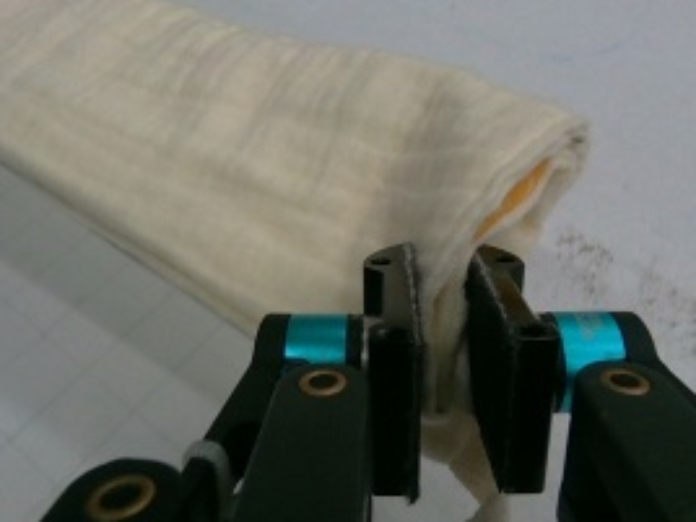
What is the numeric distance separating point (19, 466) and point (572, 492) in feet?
0.436

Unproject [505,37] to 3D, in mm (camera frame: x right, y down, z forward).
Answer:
(68, -97, 243)

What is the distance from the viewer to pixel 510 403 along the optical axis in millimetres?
77

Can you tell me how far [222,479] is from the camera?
6.2cm

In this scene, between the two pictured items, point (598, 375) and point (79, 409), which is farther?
point (79, 409)

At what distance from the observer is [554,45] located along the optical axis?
239mm

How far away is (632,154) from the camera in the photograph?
0.648 ft

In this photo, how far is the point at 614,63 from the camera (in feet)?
0.752

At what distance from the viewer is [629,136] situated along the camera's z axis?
20.3 cm

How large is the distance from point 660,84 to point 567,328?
188mm

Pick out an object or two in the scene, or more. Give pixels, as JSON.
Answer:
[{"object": "cloth", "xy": [219, 128]}]

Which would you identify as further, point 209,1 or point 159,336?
point 209,1

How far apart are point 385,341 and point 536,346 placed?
20 mm

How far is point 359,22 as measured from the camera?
0.834 feet

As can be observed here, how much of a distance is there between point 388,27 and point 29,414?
203 mm

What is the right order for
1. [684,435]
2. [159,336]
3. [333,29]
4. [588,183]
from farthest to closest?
[333,29]
[588,183]
[159,336]
[684,435]

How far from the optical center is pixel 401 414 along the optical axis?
0.251 ft

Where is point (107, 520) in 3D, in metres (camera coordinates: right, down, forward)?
(-0.022, 0.023, 0.051)
